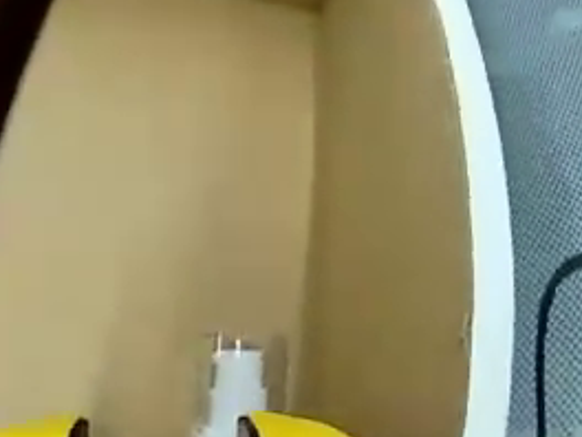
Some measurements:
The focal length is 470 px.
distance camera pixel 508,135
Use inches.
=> 10 inches
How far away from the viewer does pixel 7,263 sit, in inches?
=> 5 inches
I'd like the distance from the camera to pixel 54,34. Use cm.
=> 17 centimetres
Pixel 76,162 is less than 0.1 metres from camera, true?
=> no
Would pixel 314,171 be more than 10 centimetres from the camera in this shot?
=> yes
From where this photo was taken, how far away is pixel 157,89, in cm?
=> 18 centimetres
